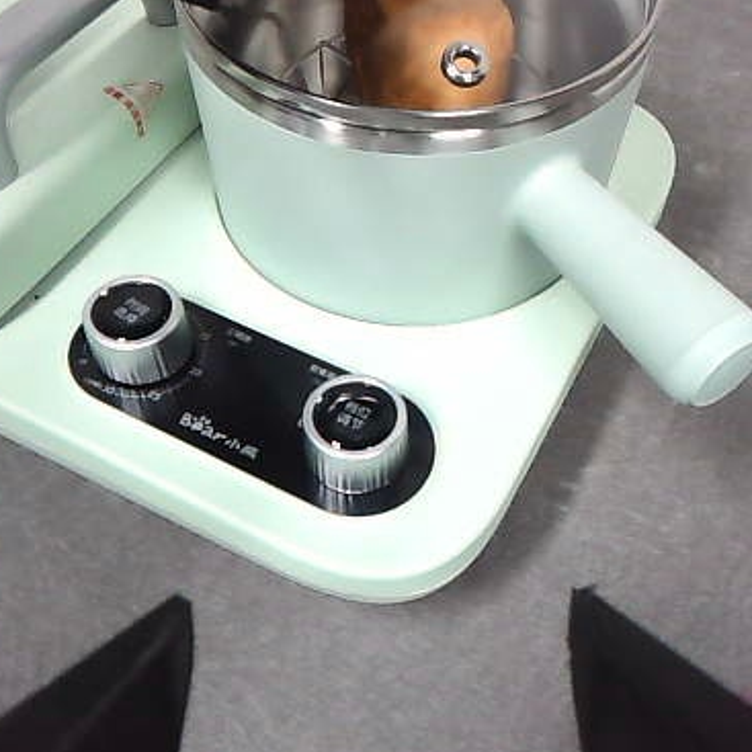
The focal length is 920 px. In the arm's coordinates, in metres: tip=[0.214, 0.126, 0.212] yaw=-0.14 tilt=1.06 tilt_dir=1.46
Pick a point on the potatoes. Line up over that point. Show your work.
Potatoes: at (414, 27)
Spot straight below the gripper: below the picture
Gap right in the picture: about 0.008 m
Gap up in the picture: about 0.227 m
Picture right, in the arm's axes = (cos(yaw), sin(yaw)) = (cos(-0.14), sin(-0.14)) = (0.990, -0.140)
Picture up, in the arm's axes = (-sin(yaw), cos(yaw)) = (0.140, 0.990)
Move = gap right * picture right + gap up * picture up = 0.008 * (0.990, -0.140) + 0.227 * (0.140, 0.990) = (0.040, 0.224) m
Target = tip + move = (0.214, 0.126) + (0.040, 0.224) = (0.254, 0.350) m
Length of the move = sqrt(0.040^2 + 0.224^2) = 0.228 m
Lined up already (within 0.02 m)? 0.228 >= 0.02, so no
